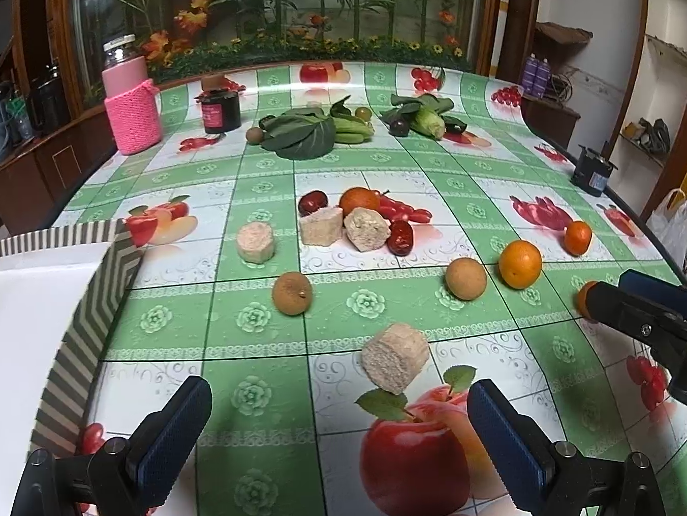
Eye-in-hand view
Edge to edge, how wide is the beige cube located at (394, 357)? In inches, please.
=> ~1.1 in.
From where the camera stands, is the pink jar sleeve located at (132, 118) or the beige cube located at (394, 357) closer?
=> The beige cube.
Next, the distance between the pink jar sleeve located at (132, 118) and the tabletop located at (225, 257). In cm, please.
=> ~32.7 cm.
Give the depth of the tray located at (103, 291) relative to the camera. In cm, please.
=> ~15.3 cm.
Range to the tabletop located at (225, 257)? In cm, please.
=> ~21.6 cm.
